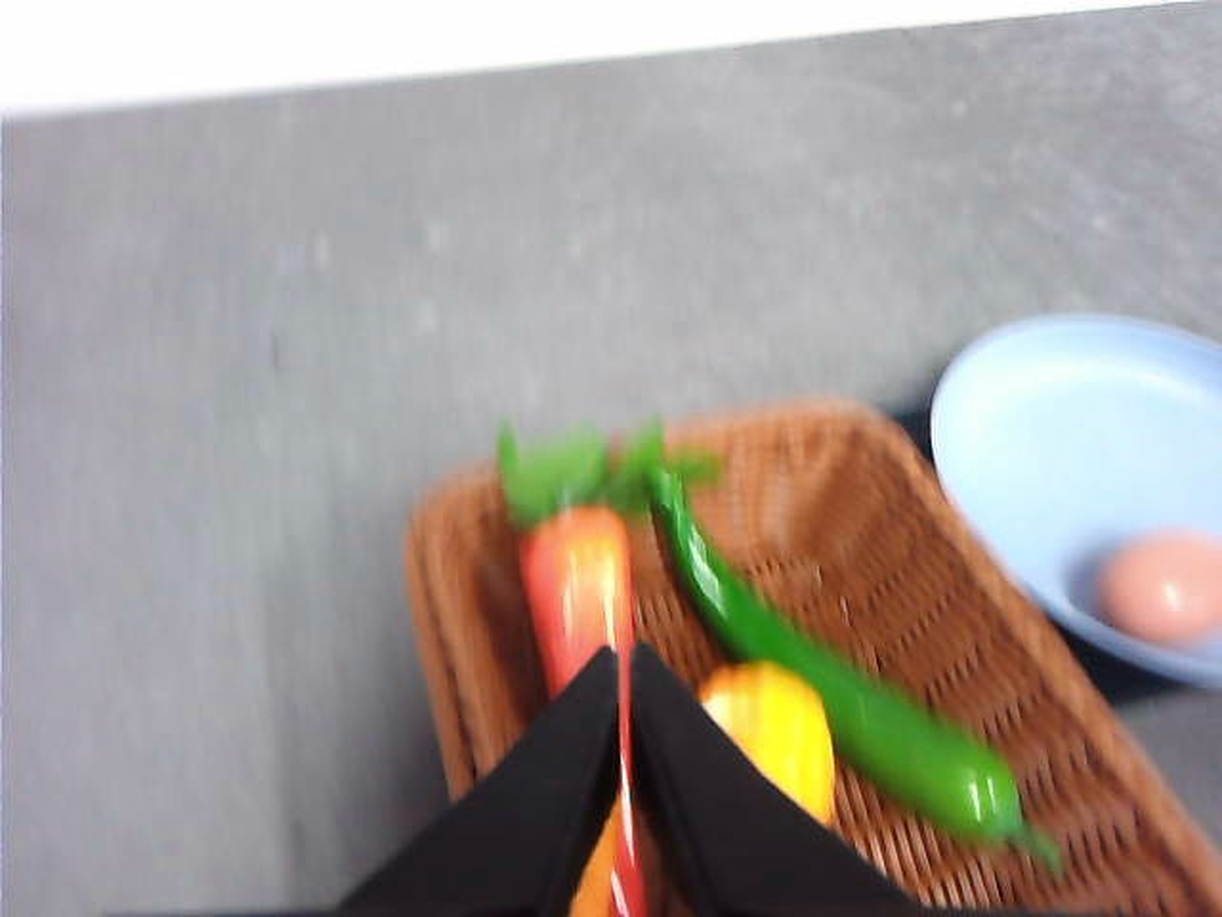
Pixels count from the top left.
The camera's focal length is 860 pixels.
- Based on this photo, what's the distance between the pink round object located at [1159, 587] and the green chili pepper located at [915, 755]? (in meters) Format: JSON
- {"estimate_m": 0.132}
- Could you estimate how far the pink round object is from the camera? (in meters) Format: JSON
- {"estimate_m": 0.336}
